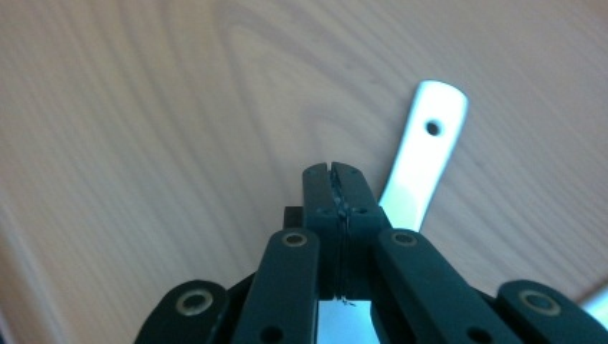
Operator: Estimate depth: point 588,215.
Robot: ~102 mm.
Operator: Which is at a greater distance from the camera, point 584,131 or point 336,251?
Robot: Point 584,131.
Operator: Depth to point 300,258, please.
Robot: ~64 mm.
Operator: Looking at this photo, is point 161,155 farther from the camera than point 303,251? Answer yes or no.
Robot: Yes.
